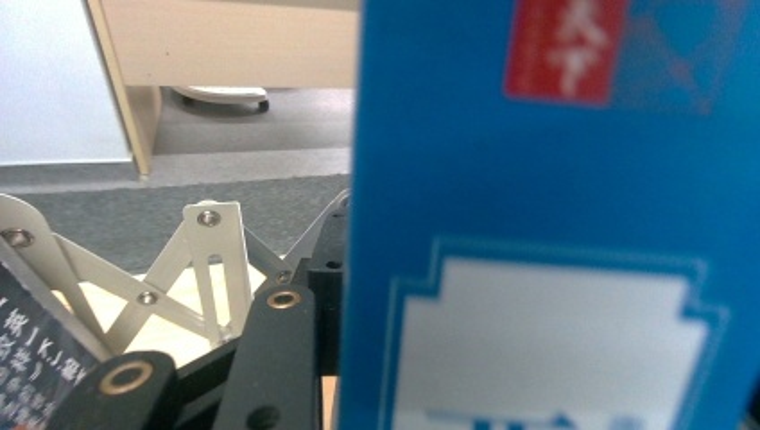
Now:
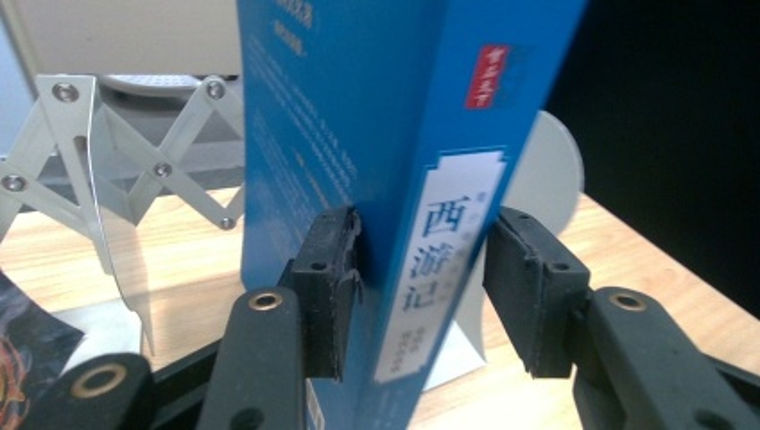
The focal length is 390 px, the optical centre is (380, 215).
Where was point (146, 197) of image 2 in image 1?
hidden
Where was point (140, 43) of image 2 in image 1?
[213, 57]
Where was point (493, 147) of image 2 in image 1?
moved
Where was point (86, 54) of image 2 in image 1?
[165, 67]
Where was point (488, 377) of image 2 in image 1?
out of view
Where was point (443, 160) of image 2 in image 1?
moved
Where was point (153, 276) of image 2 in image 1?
hidden
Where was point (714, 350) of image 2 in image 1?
out of view
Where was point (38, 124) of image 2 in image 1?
[178, 245]
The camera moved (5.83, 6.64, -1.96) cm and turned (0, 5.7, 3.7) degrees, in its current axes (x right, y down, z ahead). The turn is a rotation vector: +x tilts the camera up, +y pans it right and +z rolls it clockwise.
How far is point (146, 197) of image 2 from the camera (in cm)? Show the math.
Same point in image 1: hidden, so can't triangulate
Estimated depth ≈ 24.2 cm
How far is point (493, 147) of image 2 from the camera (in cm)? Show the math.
Same point in image 1: it moved, so can't triangulate
Estimated depth ≈ 7.7 cm
